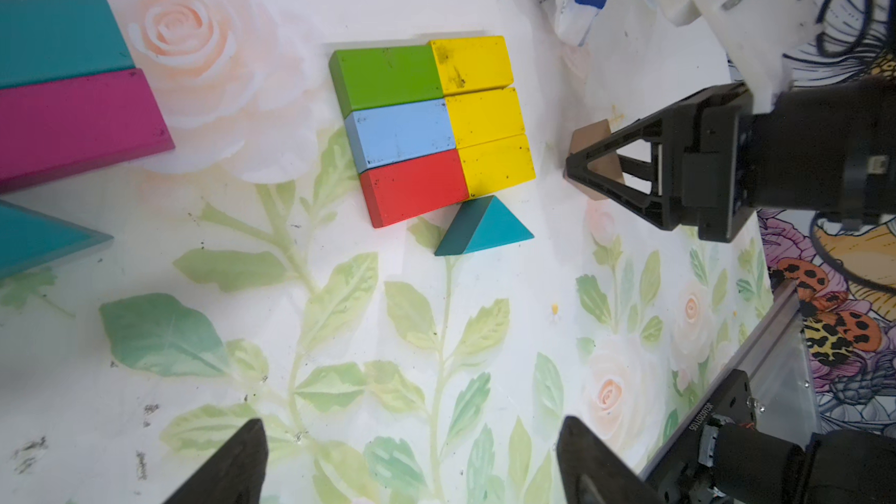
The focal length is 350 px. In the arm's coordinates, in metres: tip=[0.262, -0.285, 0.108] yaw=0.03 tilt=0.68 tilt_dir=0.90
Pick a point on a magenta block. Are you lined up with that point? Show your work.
Magenta block: pixel (33, 135)
Going straight down, the gripper lands at: (327, 350)
Gap right in the image: about -0.109 m
Gap up in the image: about 0.088 m
Image right, in the arm's axes = (cos(yaw), sin(yaw)) = (cos(0.03), sin(0.03)) = (1.000, 0.030)
Image up, in the arm's axes = (-sin(yaw), cos(yaw)) = (-0.030, 1.000)
Move = gap right * image right + gap up * image up = -0.109 * (1.000, 0.030) + 0.088 * (-0.030, 1.000) = (-0.112, 0.085) m
Target = tip + move = (0.262, -0.285) + (-0.112, 0.085) = (0.150, -0.200) m
Length of the move = sqrt((-0.112)^2 + 0.085^2) = 0.141 m
Lined up (within 0.02 m)? 0.141 >= 0.02, so no
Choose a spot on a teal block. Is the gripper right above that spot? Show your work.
Teal block: pixel (485, 226)
Going straight down, the gripper lands at: (327, 350)
Gap right in the image: about 0.084 m
Gap up in the image: about 0.063 m
Image right, in the arm's axes = (cos(yaw), sin(yaw)) = (cos(0.03), sin(0.03)) = (1.000, 0.030)
Image up, in the arm's axes = (-sin(yaw), cos(yaw)) = (-0.030, 1.000)
Move = gap right * image right + gap up * image up = 0.084 * (1.000, 0.030) + 0.063 * (-0.030, 1.000) = (0.082, 0.066) m
Target = tip + move = (0.262, -0.285) + (0.082, 0.066) = (0.344, -0.219) m
Length of the move = sqrt(0.082^2 + 0.066^2) = 0.105 m
Lined up (within 0.02 m)? 0.105 >= 0.02, so no
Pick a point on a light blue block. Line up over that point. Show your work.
Light blue block: pixel (401, 132)
Going straight down, the gripper lands at: (327, 350)
Gap right in the image: about 0.038 m
Gap up in the image: about 0.111 m
Image right, in the arm's axes = (cos(yaw), sin(yaw)) = (cos(0.03), sin(0.03)) = (1.000, 0.030)
Image up, in the arm's axes = (-sin(yaw), cos(yaw)) = (-0.030, 1.000)
Move = gap right * image right + gap up * image up = 0.038 * (1.000, 0.030) + 0.111 * (-0.030, 1.000) = (0.035, 0.112) m
Target = tip + move = (0.262, -0.285) + (0.035, 0.112) = (0.297, -0.173) m
Length of the move = sqrt(0.035^2 + 0.112^2) = 0.117 m
Lined up before moving (within 0.02 m)? 0.117 >= 0.02, so no
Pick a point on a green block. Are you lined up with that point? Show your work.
Green block: pixel (387, 76)
Going straight down, the gripper lands at: (327, 350)
Gap right in the image: about 0.030 m
Gap up in the image: about 0.140 m
Image right, in the arm's axes = (cos(yaw), sin(yaw)) = (cos(0.03), sin(0.03)) = (1.000, 0.030)
Image up, in the arm's axes = (-sin(yaw), cos(yaw)) = (-0.030, 1.000)
Move = gap right * image right + gap up * image up = 0.030 * (1.000, 0.030) + 0.140 * (-0.030, 1.000) = (0.026, 0.141) m
Target = tip + move = (0.262, -0.285) + (0.026, 0.141) = (0.288, -0.144) m
Length of the move = sqrt(0.026^2 + 0.141^2) = 0.143 m
Lined up (within 0.02 m)? 0.143 >= 0.02, so no
